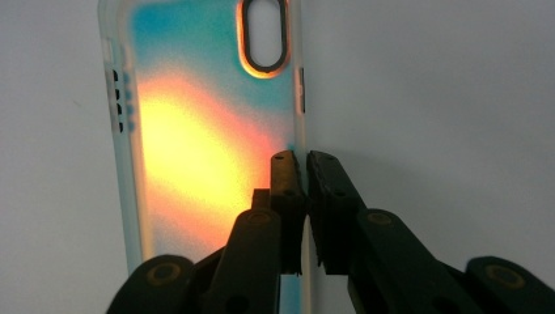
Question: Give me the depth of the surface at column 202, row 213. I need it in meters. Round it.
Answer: 0.12

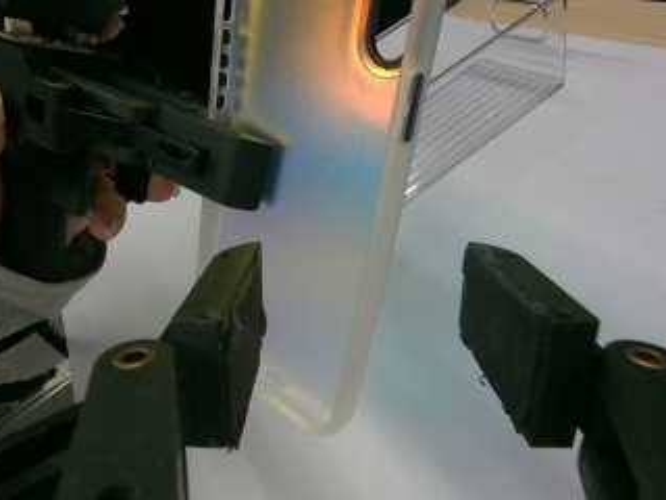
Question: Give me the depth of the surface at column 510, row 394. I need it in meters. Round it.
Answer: 0.08

